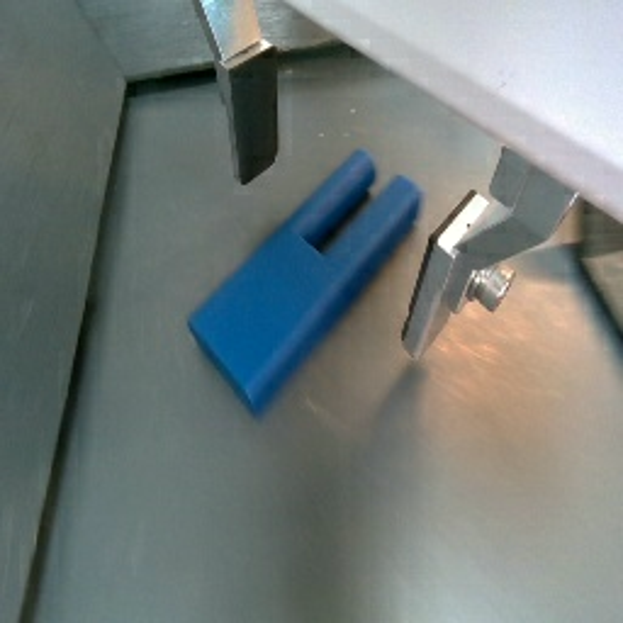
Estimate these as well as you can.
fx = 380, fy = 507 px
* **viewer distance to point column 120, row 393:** 14.5 cm.
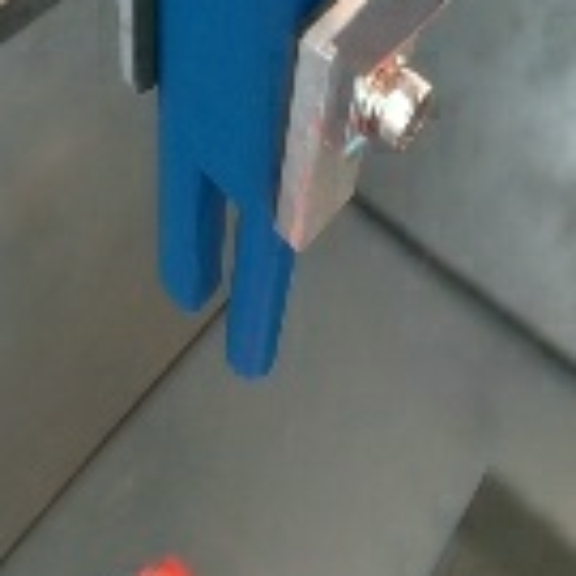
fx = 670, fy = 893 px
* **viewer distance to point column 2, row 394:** 41.2 cm.
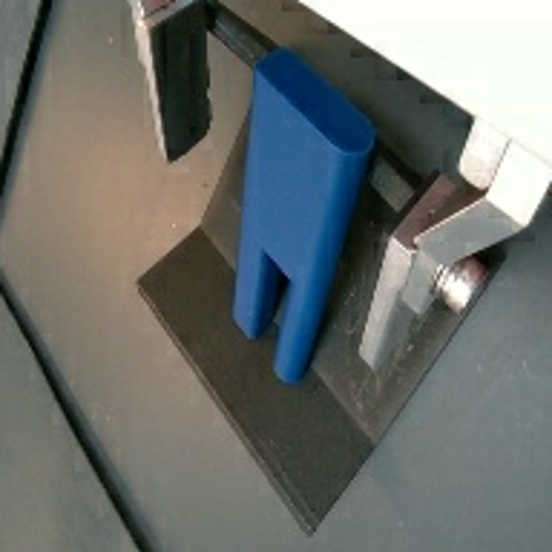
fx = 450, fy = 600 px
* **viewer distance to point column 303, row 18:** 20.9 cm.
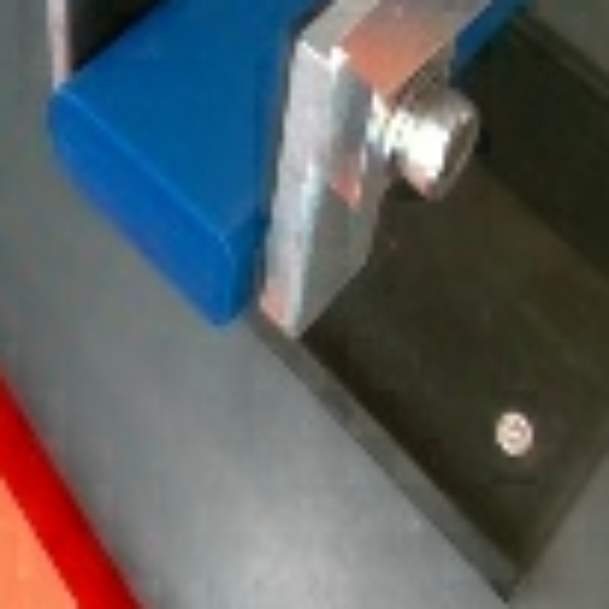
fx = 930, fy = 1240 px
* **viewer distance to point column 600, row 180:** 29.4 cm.
